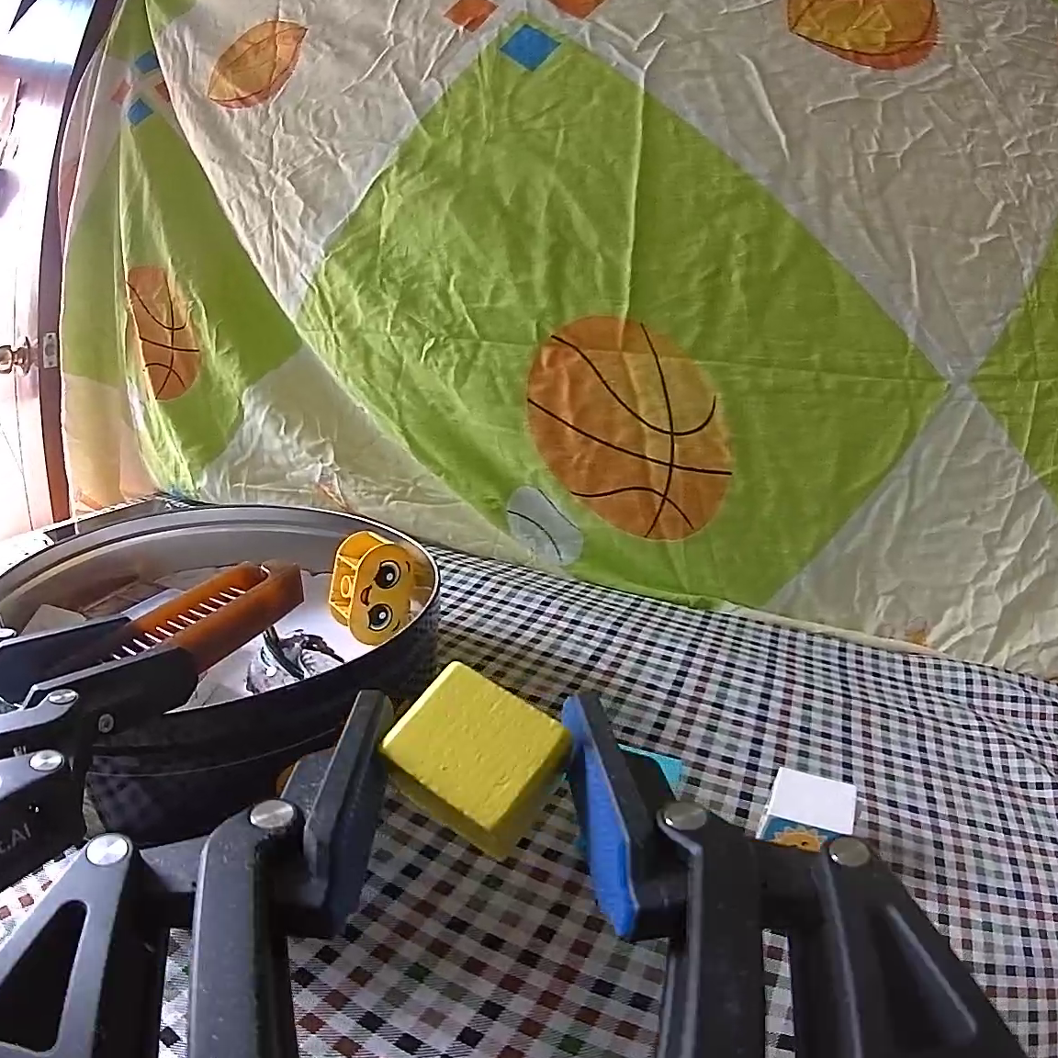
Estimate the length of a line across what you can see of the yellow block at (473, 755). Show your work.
Real size ≈ 3.0 cm
Edge pixels: (406, 711), (544, 801)
Apparent size = √((544 − 406)² + (801 − 711)²) = 165 px
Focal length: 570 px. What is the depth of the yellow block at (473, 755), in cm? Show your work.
Depth = focal length × real size ÷ apparent size = 570 × 3.0 ÷ 165 = 10.4 cm
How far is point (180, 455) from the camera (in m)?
0.562
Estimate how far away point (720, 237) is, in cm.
30.5
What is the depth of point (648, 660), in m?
0.345
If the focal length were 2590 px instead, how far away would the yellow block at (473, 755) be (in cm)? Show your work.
Depth = focal length × real size ÷ apparent size = 2590 × 3.0 ÷ 165 = 47.1 cm
